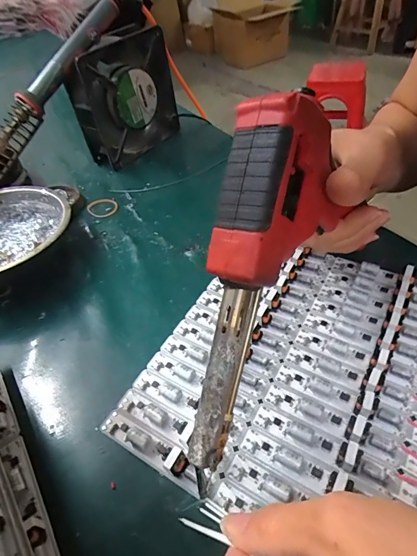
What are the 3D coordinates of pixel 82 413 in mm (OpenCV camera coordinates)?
(-77, 83, 217)

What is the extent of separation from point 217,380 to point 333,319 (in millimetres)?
116

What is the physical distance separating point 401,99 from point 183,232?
257mm

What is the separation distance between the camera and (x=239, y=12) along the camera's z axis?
2.049m

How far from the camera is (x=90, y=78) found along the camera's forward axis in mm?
349

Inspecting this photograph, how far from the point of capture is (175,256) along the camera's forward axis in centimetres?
30.4

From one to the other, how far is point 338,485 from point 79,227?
0.308 meters

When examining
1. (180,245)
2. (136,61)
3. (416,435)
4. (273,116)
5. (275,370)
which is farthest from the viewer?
(136,61)

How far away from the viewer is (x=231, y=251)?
15.1 centimetres

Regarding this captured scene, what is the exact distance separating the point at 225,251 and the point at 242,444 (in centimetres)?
11.1

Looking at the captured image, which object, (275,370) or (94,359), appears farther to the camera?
(94,359)

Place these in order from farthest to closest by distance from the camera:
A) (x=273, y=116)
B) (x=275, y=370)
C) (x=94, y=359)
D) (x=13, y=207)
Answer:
(x=13, y=207)
(x=94, y=359)
(x=275, y=370)
(x=273, y=116)

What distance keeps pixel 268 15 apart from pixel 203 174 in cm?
229.7

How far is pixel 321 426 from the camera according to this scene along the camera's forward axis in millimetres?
194

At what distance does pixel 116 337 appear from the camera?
25.4 cm

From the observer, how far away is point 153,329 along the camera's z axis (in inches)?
9.98

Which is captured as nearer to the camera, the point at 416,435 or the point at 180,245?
the point at 416,435

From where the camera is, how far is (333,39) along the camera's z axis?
2388 millimetres

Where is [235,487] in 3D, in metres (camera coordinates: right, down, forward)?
(0.014, 0.106, 0.179)

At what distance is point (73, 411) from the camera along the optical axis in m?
0.218

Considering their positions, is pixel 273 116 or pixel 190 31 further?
pixel 190 31

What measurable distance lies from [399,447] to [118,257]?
243 mm

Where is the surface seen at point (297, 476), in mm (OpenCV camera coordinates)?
(45, 101, 180)
